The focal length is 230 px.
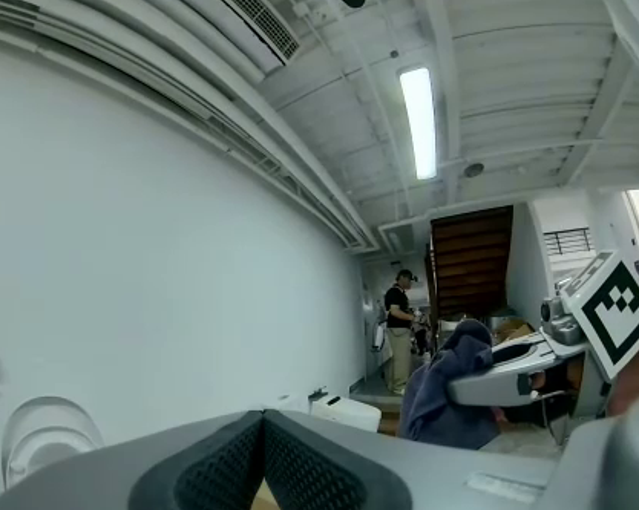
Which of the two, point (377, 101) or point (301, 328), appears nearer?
point (377, 101)

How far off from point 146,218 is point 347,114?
171.7 centimetres

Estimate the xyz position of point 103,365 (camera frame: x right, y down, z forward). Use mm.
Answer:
(-850, 417, 597)

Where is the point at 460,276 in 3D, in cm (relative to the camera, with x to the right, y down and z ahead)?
(249.4, 30.1, 396.0)

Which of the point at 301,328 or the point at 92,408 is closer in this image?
the point at 92,408

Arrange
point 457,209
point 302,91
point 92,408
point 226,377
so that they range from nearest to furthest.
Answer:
point 92,408, point 226,377, point 302,91, point 457,209

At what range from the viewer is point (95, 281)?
2.188 feet

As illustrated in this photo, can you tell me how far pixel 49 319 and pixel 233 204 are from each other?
51.98 inches

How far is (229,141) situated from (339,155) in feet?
3.674

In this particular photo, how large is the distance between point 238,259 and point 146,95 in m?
1.199

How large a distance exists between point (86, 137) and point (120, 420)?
1326mm

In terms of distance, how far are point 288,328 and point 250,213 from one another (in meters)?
1.010

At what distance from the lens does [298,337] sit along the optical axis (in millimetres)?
1996

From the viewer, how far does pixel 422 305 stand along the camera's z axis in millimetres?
4505

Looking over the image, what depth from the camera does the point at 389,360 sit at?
122.45 inches

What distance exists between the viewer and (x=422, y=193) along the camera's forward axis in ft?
10.178

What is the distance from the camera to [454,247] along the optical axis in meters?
3.676

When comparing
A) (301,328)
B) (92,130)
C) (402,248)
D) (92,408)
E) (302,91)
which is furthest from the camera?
(402,248)

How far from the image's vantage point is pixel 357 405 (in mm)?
1957

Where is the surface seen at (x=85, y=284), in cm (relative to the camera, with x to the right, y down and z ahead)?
(-91.5, 7.5, 62.4)

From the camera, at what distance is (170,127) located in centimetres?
120.3

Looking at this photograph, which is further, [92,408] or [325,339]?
[325,339]

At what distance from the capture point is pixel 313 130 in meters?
2.005
